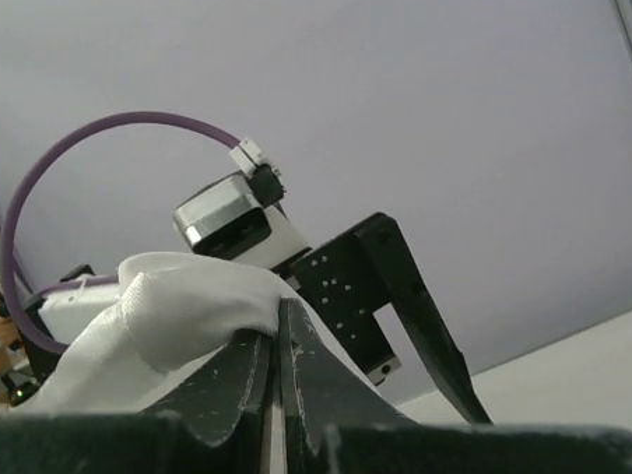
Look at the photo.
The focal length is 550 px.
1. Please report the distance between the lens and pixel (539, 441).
3.4 cm
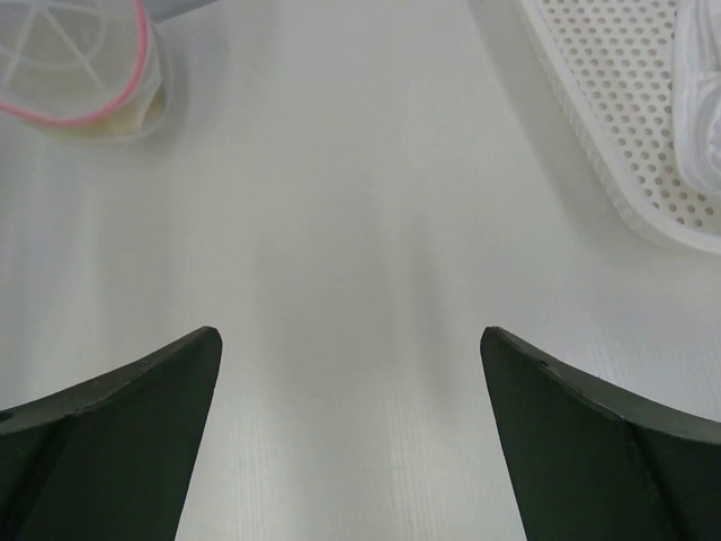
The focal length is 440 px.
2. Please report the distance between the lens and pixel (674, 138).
33.4 cm
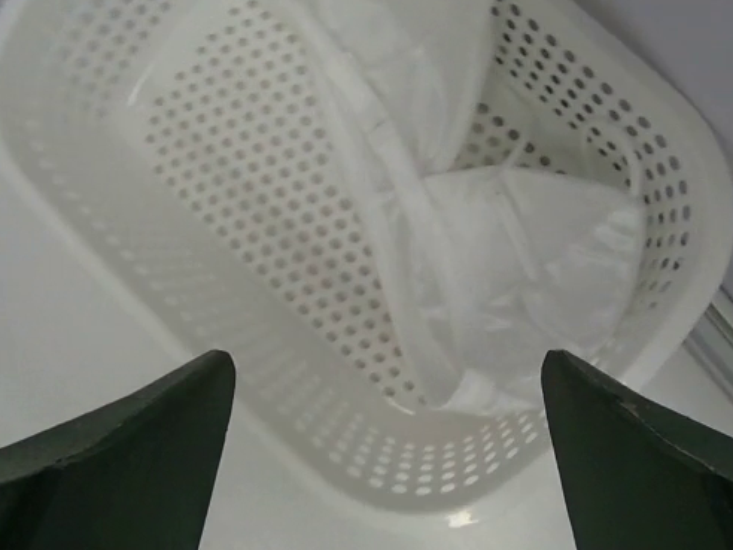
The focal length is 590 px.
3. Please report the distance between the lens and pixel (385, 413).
33.6 cm
